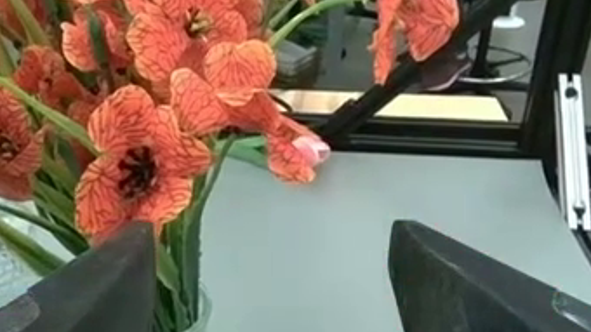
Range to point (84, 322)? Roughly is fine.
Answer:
66 mm
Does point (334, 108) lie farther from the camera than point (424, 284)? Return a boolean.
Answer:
true
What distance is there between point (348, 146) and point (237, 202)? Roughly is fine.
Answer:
165 mm
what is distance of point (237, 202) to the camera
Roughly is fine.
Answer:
568 mm
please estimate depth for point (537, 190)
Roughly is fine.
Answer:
601 mm
